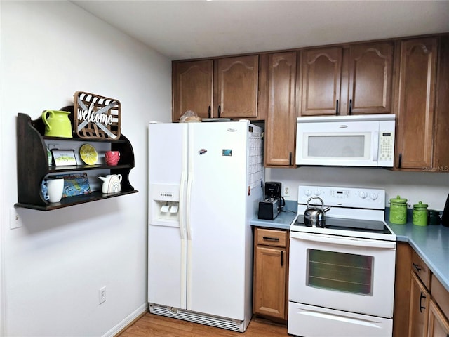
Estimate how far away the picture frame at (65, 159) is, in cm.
181.6
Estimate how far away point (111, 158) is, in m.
2.100
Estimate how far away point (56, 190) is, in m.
1.658
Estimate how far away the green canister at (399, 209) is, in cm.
250.6
